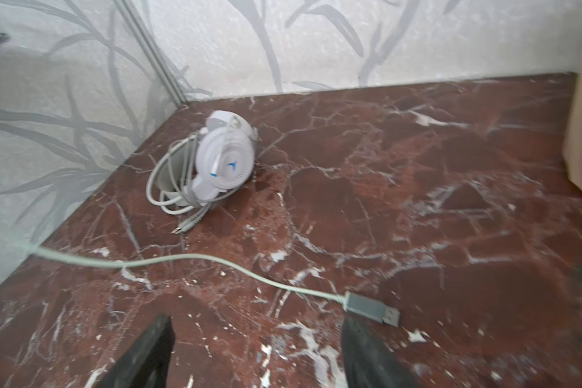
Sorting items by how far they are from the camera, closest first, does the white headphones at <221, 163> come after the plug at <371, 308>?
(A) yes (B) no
A
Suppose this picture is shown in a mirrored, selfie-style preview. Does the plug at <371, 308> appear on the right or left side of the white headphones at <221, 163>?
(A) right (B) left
B
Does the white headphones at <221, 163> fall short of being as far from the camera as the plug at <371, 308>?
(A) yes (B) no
B
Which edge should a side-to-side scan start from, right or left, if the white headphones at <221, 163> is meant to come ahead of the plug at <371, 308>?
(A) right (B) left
B
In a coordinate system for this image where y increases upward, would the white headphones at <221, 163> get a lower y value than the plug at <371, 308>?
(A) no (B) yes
A
